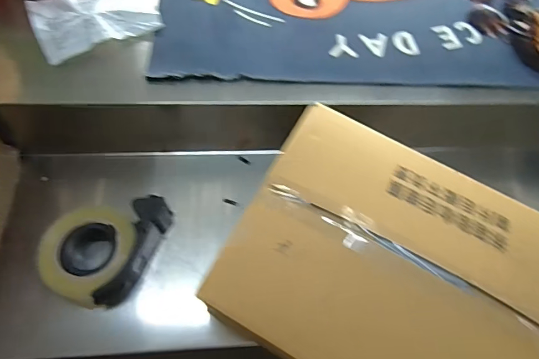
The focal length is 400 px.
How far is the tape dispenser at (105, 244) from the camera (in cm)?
56.1
